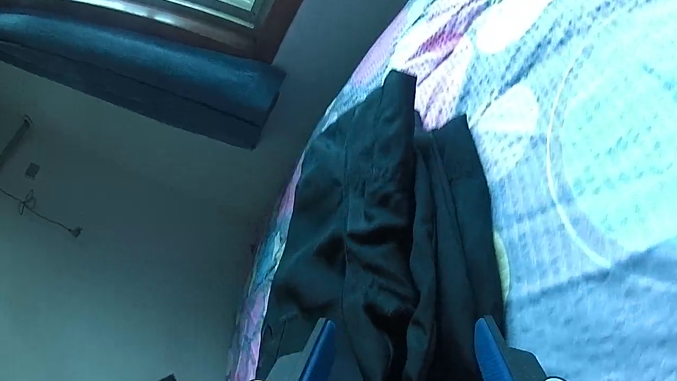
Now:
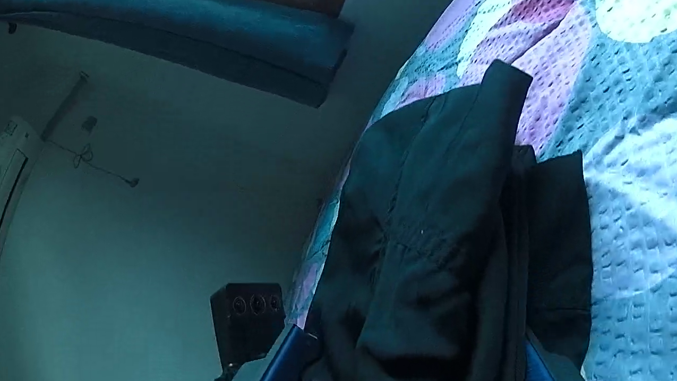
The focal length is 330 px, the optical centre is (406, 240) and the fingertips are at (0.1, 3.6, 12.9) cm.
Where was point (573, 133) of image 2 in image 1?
[462, 110]
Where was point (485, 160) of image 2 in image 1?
[400, 125]
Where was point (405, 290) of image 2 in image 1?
[371, 198]
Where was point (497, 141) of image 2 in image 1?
[404, 114]
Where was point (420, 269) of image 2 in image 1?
[378, 184]
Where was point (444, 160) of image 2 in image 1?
[374, 130]
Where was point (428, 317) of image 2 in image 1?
[387, 209]
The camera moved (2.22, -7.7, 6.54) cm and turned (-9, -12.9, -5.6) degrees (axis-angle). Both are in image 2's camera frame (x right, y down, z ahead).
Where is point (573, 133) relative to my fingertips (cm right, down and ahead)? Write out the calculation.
Match in image 1: (462, 110)
Lens distortion: noticeable, but triangulation still works here
Without the rotation = (462, 110) rotated by (9, 12.9, 5.6) degrees = (569, 44)
Shift in y = 44 - 133 = -89 px
Pixels from centre = 44 - 240 = -196 px
Depth = (focal length · move down - pixels from centre · move ahead) / shift = (330 · (-7.7) - (-196) · 6.54) / (-89) = (-2541 - (-1281.84)) / (-89) = -1259.16 / (-89) = 14.1 cm
Right of the camera ≈ 8.2 cm
Down from the camera ≈ -5.3 cm
From the fingertips = (right, down, depth) - fingertips = (8.2, -5.3, 14.1) - (0.1, 3.6, 12.9) = (8.1, -8.9, 1.2) cm
Between the fingers? no
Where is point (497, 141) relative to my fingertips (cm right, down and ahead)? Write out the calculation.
Match in image 1: (404, 114)
Lens distortion: too large to triangulate
Estimated depth ≈ 12.1 cm
Right of the camera ≈ 3.5 cm
Down from the camera ≈ -3.9 cm
From the fingertips = (right, down, depth) - fingertips = (3.5, -3.9, 12.1) - (0.1, 3.6, 12.9) = (3.4, -7.5, -0.8) cm
Between the fingers? no
